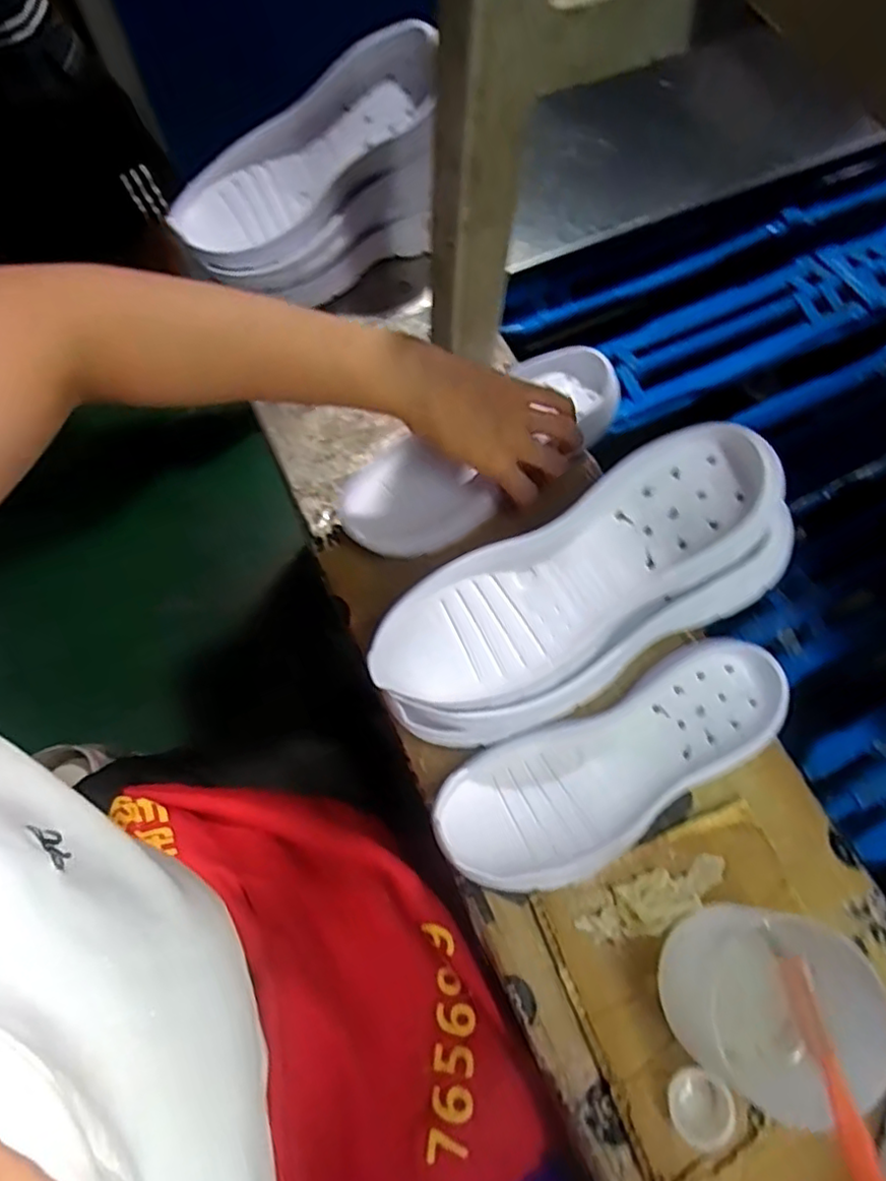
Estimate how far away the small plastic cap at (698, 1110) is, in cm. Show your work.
Endpoints: (702, 1069), (702, 1154)
Actual size ≈ 4.9 cm
Size in the image = 1154 - 1069 = 85 px
Focal length ≈ 650 px
Distance = focal length × actual size / size in the image = 650 × 4.9 / 85 = 37.5 cm
